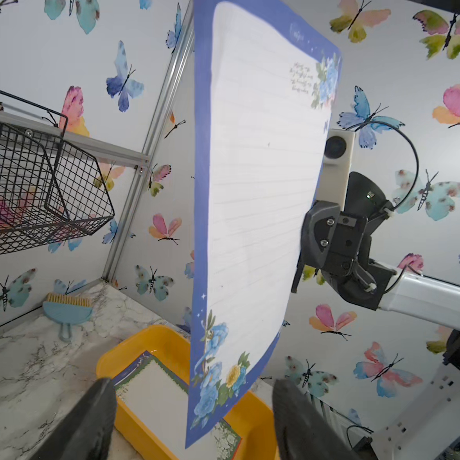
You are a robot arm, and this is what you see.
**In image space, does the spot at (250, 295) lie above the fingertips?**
Yes.

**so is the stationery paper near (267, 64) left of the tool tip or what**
no

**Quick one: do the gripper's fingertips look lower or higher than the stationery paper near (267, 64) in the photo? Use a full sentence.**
The gripper's fingertips are lower in the photo.

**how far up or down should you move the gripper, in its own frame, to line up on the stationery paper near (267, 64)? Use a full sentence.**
The up/down move of the end effector in its own frame that lines it up with the stationery paper near (267, 64) is 101 millimeters up.

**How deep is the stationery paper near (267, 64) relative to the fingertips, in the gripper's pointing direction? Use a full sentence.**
The axial distance from the jaws to the stationery paper near (267, 64) is 87 millimeters.

